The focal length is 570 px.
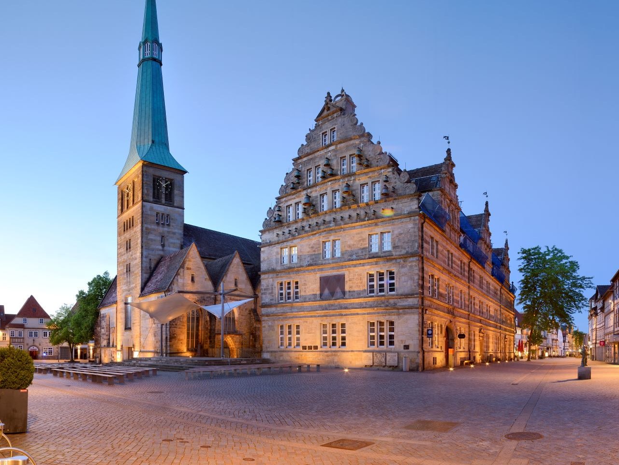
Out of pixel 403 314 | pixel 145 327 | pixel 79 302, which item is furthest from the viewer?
pixel 79 302

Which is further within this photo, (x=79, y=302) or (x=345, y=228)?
(x=79, y=302)

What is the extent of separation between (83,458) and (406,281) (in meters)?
29.8

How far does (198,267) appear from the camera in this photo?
53090 millimetres

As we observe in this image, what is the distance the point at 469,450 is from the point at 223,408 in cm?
795

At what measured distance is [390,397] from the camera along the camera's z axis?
63.2 ft

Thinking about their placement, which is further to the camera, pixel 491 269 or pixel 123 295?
pixel 491 269

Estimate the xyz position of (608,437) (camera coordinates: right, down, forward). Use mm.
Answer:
(5736, 3949, 11413)

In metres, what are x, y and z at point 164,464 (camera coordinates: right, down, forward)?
(-2.25, 3.61, 8.67)

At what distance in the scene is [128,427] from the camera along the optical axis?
12295 millimetres

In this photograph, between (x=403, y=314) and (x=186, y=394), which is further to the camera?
(x=403, y=314)

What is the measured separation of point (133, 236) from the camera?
5719cm

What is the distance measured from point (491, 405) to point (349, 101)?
92.8 feet

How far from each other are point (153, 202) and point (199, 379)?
101ft

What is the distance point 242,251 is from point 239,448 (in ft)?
191

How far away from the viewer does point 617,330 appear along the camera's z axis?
6342 cm

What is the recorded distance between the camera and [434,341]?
39.8m

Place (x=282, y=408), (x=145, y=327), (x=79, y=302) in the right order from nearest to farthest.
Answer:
(x=282, y=408) < (x=145, y=327) < (x=79, y=302)

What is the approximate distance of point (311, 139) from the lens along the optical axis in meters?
43.2

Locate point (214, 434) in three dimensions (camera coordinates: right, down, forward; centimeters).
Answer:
(-195, 414, 1151)

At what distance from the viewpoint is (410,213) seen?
37.0 meters

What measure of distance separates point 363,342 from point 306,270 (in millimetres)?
7192

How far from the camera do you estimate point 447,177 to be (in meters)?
45.6
